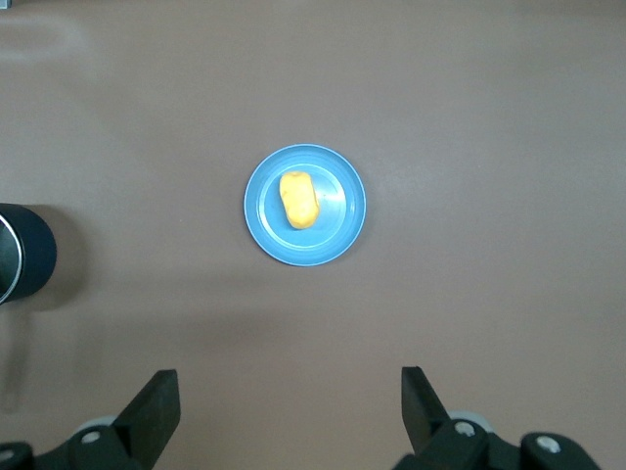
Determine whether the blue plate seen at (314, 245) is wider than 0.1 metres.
Yes
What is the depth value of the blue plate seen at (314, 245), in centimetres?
About 63.2 centimetres
